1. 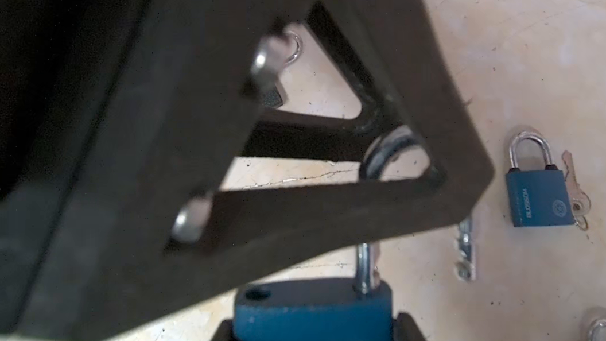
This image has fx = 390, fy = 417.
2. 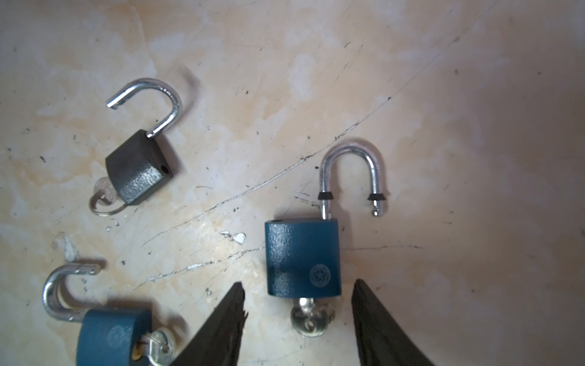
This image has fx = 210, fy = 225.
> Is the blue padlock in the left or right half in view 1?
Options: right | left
right
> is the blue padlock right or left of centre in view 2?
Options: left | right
left
